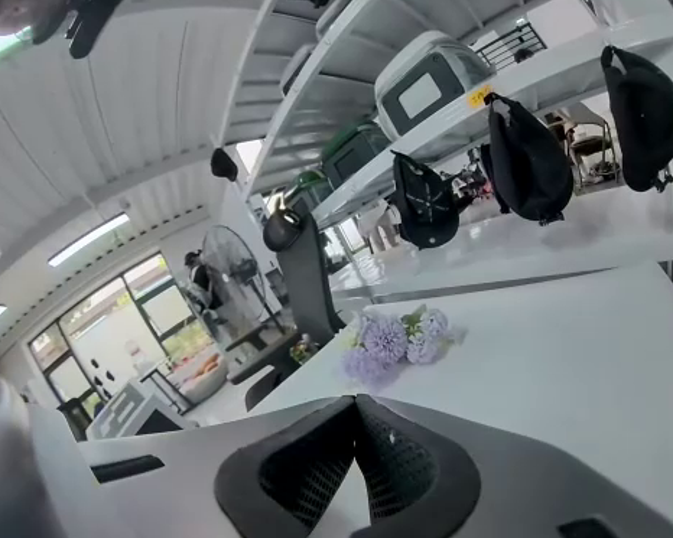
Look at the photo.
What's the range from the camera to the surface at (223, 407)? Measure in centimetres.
Approx. 206.6 cm.
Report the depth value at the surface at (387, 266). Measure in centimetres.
Approx. 104.4 cm.
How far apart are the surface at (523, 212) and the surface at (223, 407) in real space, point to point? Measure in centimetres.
Approx. 292.6 cm.
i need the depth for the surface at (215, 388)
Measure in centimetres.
Approx. 261.5 cm.
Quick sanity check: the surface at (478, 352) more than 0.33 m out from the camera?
No.
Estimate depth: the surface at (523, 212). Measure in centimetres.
Approx. 33.5 cm.
